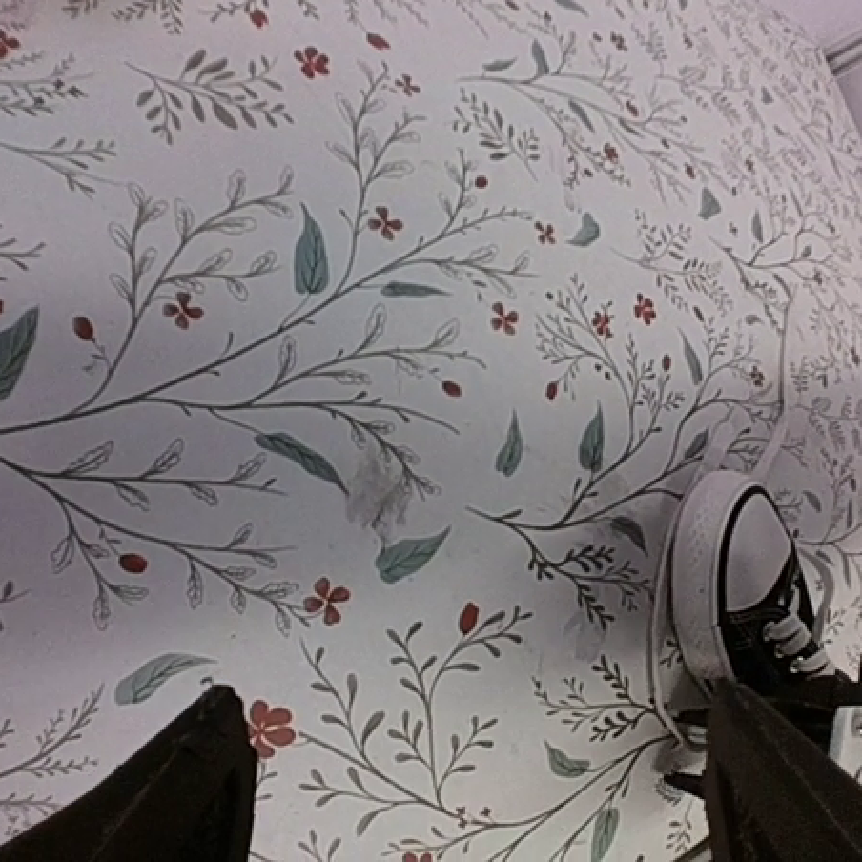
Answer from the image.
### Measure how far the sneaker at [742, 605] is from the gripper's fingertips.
20.6 centimetres.

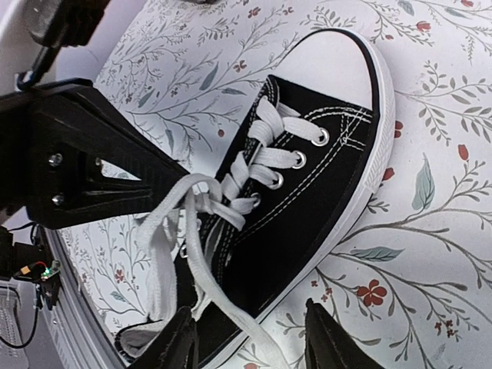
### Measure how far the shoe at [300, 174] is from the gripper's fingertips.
7.4 centimetres.

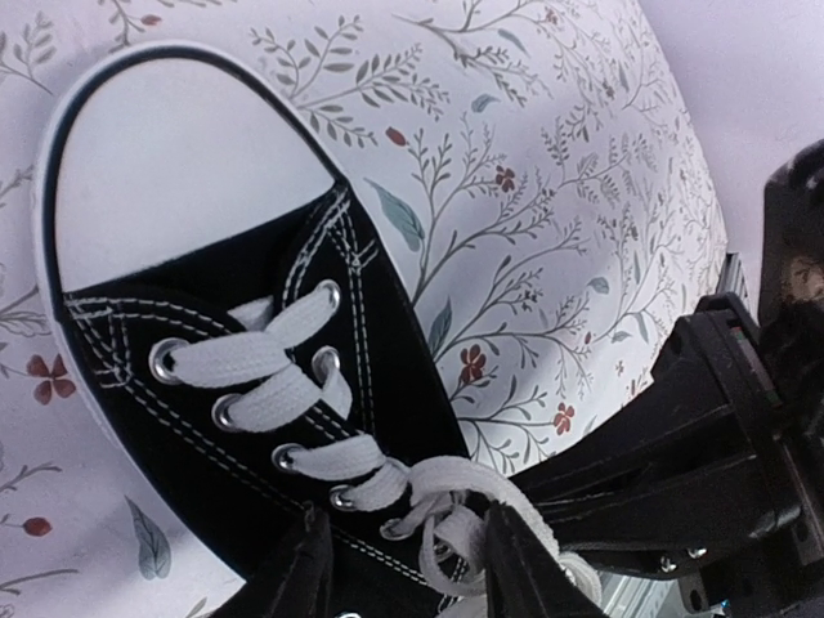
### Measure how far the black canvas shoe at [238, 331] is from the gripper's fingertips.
5.8 centimetres.

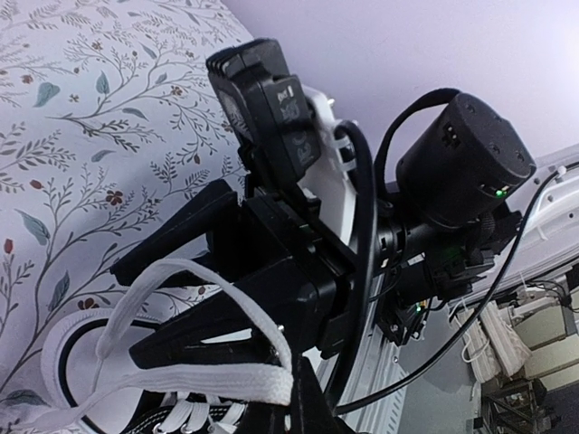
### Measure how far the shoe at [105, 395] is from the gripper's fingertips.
9.1 centimetres.

